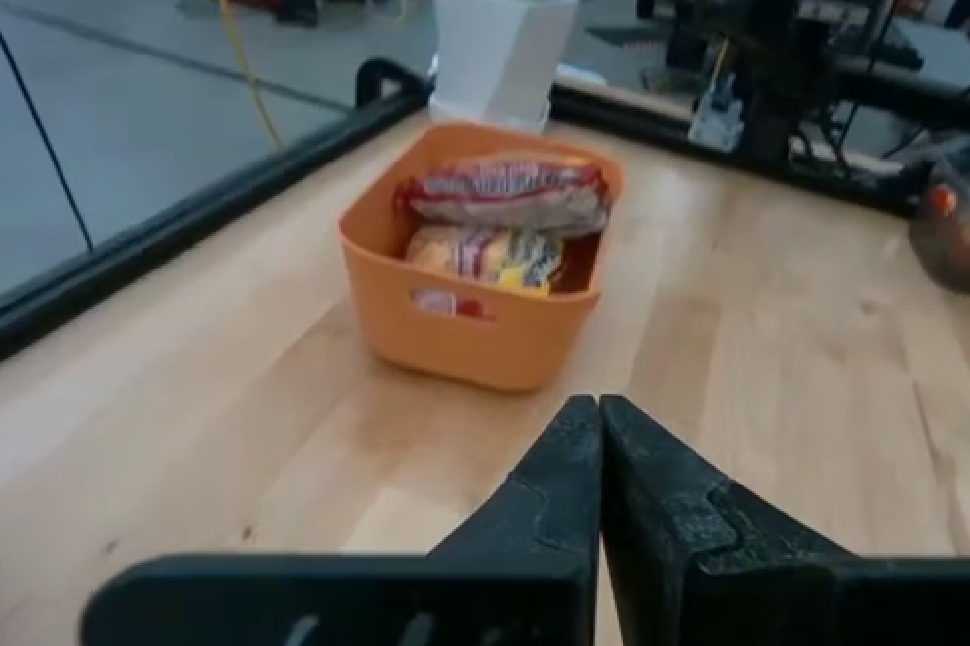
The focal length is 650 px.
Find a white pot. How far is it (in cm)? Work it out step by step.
Pixel: (504, 30)
Edge pixels: (439, 44), (559, 58)
Span in the image = √((559 − 439)² + (58 − 44)²) = 121 px
Real span ≈ 11.5 cm
Distance from the camera = focal length × real span / span in the image = 650 × 11.5 / 121 = 61.8 cm
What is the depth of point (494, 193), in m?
0.398
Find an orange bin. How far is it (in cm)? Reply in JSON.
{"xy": [504, 347], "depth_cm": 33.7}
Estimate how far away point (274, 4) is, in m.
3.843
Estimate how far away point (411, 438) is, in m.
0.328
